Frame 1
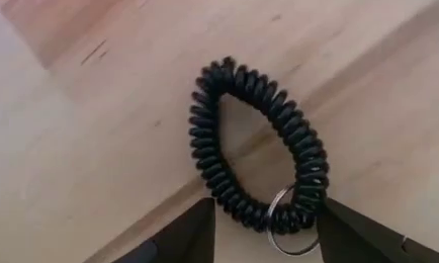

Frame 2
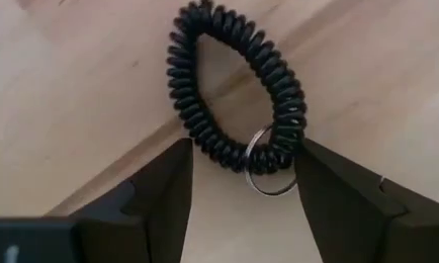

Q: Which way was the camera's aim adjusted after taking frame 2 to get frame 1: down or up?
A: up
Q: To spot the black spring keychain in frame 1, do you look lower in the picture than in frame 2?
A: yes
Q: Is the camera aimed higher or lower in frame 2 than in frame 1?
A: lower
